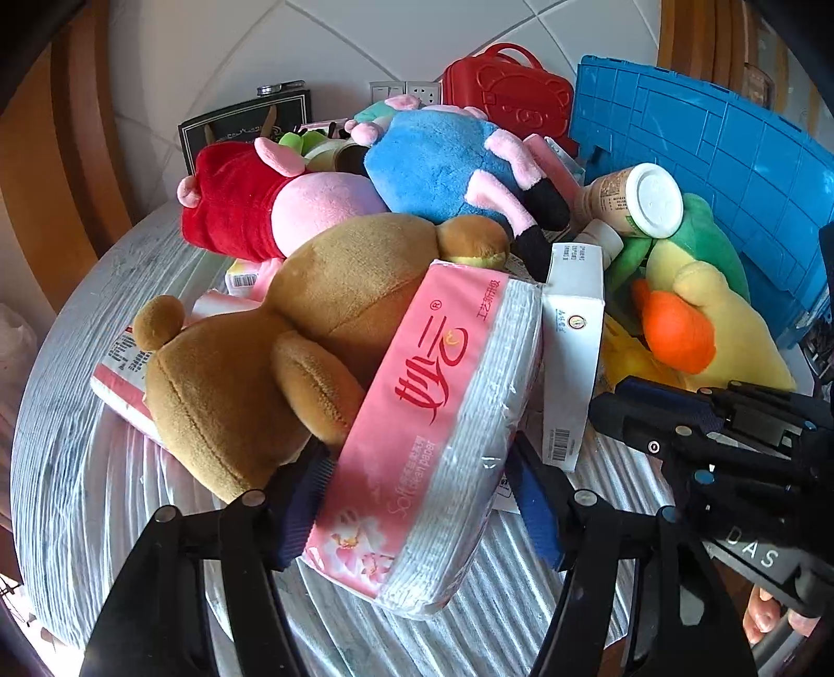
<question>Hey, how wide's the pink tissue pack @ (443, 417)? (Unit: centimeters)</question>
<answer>Roughly 4.7 cm.</answer>
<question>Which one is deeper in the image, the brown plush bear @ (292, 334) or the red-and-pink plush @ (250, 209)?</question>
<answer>The red-and-pink plush.</answer>
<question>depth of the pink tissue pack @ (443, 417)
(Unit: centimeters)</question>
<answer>Roughly 9.2 cm.</answer>
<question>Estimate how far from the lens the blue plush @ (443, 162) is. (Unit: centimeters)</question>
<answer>Roughly 14.9 cm.</answer>
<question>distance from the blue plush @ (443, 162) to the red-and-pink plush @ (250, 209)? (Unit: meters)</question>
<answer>Roughly 0.131 m.</answer>
